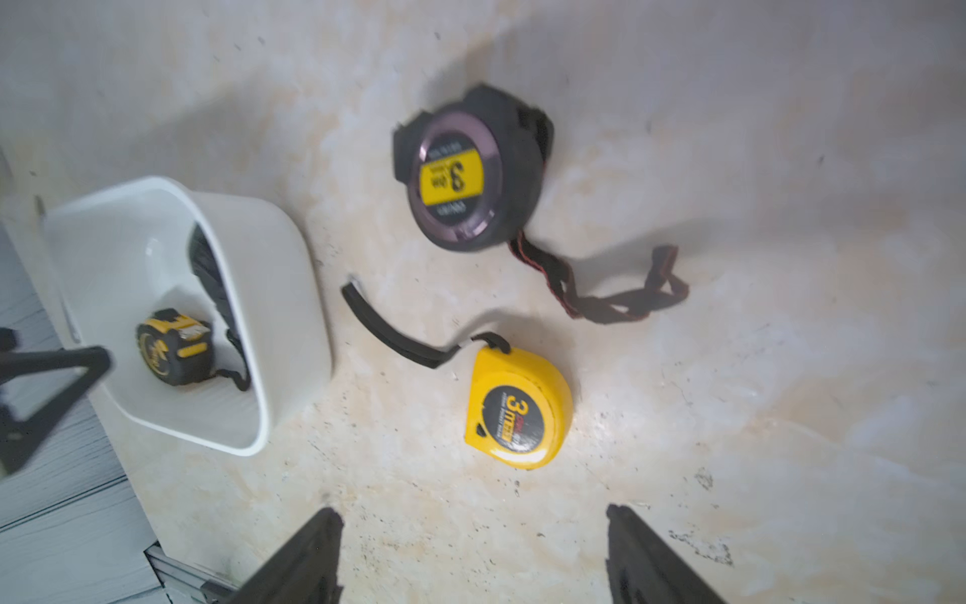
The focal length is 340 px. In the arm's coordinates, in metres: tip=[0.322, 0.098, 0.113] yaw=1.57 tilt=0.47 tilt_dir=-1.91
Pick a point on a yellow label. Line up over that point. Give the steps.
Yellow label: at (451, 177)
Going straight down, the gripper lands at: (552, 382)
Offset right in the picture: about -0.043 m
Offset up in the picture: about 0.087 m
Picture right, in the arm's axes = (cos(yaw), sin(yaw)) = (cos(1.57), sin(1.57)) = (0.001, 1.000)
Picture up, in the arm's axes = (-sin(yaw), cos(yaw)) = (-1.000, 0.001)
Move = offset right * picture right + offset up * picture up = -0.043 * (0.001, 1.000) + 0.087 * (-1.000, 0.001) = (-0.087, -0.043) m
Target = tip + move = (0.322, 0.098) + (-0.087, -0.043) = (0.235, 0.055) m
Distance to move = sqrt((-0.087)^2 + (-0.043)^2) = 0.097 m
Lined up already (within 0.02 m)? 0.097 >= 0.02, so no
